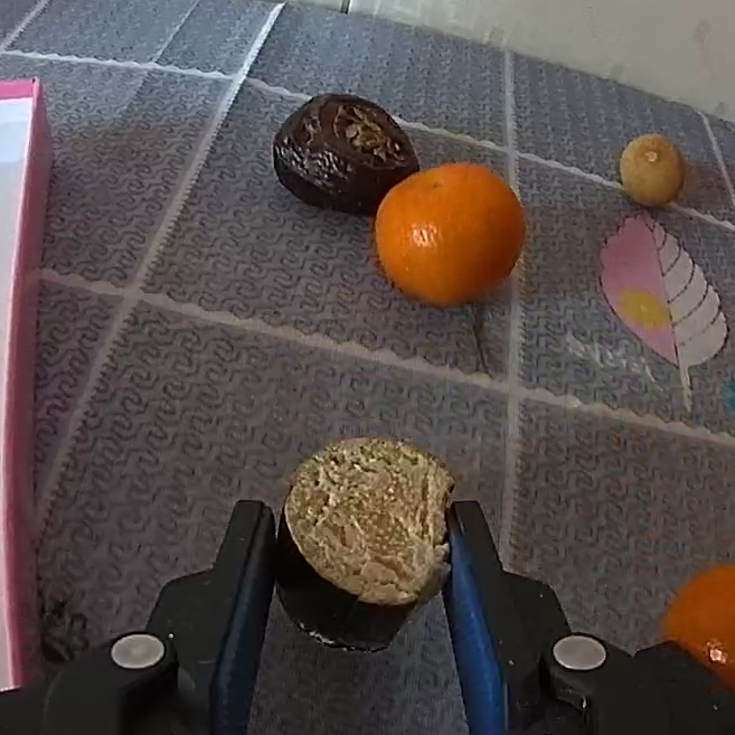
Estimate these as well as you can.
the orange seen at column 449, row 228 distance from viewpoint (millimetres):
168
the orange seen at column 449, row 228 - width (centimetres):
4
